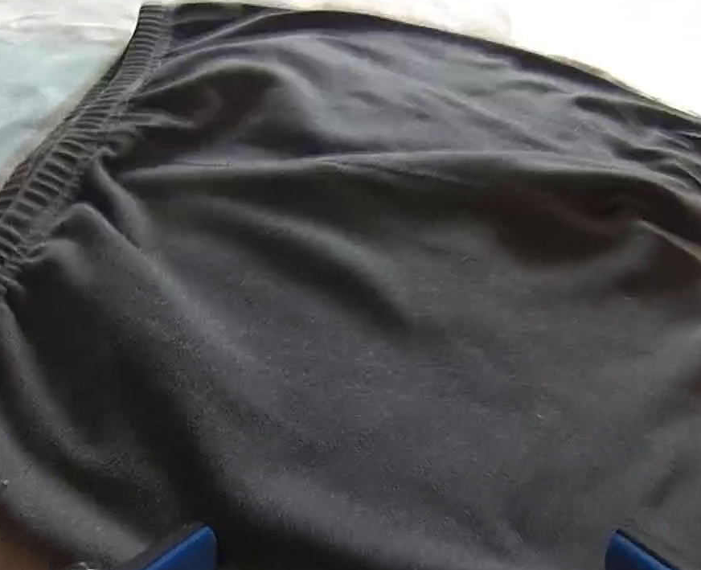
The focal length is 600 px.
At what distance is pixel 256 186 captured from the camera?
0.741ft

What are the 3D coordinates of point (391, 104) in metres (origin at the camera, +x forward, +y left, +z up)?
(0.293, -0.019, 0.091)

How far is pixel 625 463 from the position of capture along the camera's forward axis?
0.180m

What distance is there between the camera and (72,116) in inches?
9.65

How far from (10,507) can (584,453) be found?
0.571 feet

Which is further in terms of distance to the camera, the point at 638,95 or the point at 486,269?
the point at 638,95

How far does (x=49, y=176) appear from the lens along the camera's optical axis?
8.15 inches

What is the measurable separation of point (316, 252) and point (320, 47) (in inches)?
6.55

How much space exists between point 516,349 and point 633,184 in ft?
0.406

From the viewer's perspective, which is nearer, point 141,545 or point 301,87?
point 141,545

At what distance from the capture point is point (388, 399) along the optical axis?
0.180m

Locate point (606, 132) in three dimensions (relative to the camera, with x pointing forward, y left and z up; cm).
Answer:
(34.3, -15.5, 10.0)

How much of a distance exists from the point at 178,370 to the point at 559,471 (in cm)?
12.0

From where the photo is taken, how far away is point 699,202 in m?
0.284

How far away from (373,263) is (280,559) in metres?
0.110

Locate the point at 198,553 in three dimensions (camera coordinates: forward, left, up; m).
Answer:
(0.121, 0.035, -0.058)

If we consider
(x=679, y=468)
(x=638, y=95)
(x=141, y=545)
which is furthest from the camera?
(x=638, y=95)

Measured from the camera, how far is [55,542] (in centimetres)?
12.8

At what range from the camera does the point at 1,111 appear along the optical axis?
0.833 feet

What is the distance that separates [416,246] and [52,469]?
0.147 metres

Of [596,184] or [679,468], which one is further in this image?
[596,184]

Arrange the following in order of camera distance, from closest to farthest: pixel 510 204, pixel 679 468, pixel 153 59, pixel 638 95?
1. pixel 679 468
2. pixel 510 204
3. pixel 153 59
4. pixel 638 95

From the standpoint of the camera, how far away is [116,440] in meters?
0.152
